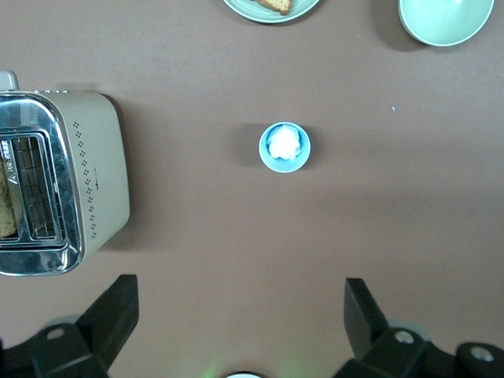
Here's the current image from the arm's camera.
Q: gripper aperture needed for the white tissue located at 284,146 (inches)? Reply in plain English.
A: 2.1 inches, roughly.
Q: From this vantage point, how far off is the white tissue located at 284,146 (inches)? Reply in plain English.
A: That's 22.8 inches.
